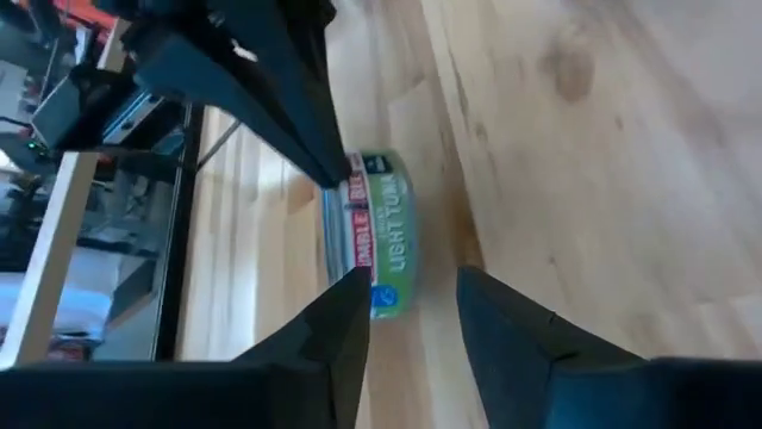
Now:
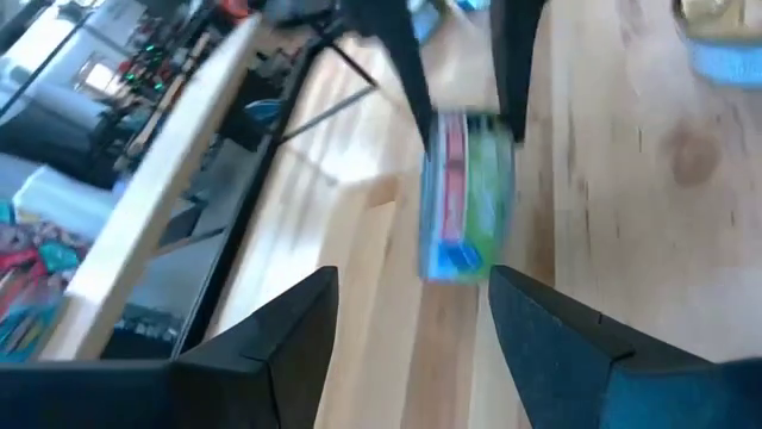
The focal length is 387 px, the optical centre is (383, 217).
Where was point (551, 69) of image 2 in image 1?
[425, 20]
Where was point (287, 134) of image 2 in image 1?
[200, 160]
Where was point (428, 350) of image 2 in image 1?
[378, 343]
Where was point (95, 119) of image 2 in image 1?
[7, 201]
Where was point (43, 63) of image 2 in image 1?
out of view
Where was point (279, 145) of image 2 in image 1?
[196, 175]
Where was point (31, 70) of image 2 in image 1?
out of view
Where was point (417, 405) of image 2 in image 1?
[381, 403]
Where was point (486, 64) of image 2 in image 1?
[365, 33]
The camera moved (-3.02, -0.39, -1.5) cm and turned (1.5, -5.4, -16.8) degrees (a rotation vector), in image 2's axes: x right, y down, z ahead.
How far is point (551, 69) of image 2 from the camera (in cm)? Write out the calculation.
Match in image 1: (425, 20)
Lens distortion: small
Without the rotation = (425, 20) rotated by (-1.5, 5.4, 16.8) degrees = (516, 54)
Shift in x = 516 - 551 = -35 px
Pixels from centre = 516 - 383 = 133 px
Depth = (focal length * move right - pixels from centre * move ahead) / shift = (387 * (-3.02) - 133 * (-1.5)) / (-35) = (-1168.74 - (-199.5)) / (-35) = -969.24 / (-35) = 27.7 cm
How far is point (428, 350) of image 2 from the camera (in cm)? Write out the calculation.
Match in image 1: (378, 343)
Lens distortion: small
Without the rotation = (378, 343) rotated by (-1.5, 5.4, 16.8) degrees = (376, 352)
Shift in x = 376 - 428 = -52 px
Pixels from centre = 376 - 383 = -7 px
Depth = (focal length * move right - pixels from centre * move ahead) / shift = (387 * (-3.02) - (-7) * (-1.5)) / (-52) = (-1168.74 - 10.5) / (-52) = -1179.24 / (-52) = 22.7 cm
